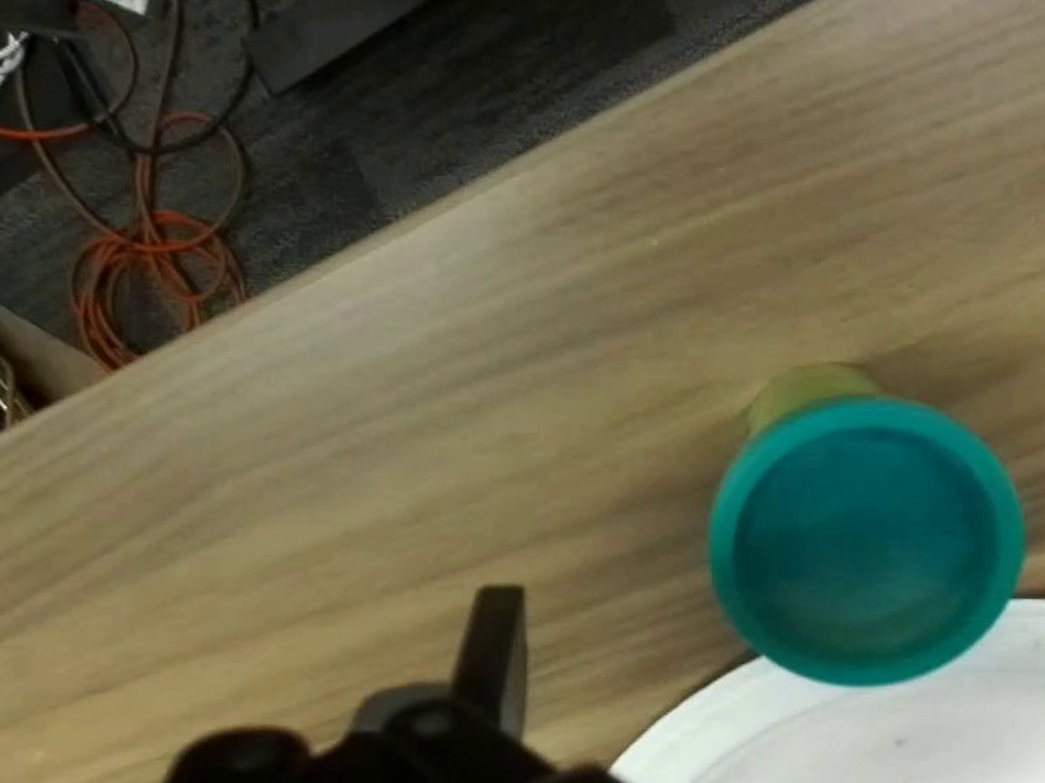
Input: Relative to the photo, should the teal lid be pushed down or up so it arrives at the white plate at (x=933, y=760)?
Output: Down.
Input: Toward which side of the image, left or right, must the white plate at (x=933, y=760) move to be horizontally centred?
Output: Left.
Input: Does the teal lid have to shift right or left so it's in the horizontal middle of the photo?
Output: Left.
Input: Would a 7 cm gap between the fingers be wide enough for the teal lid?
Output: Yes.
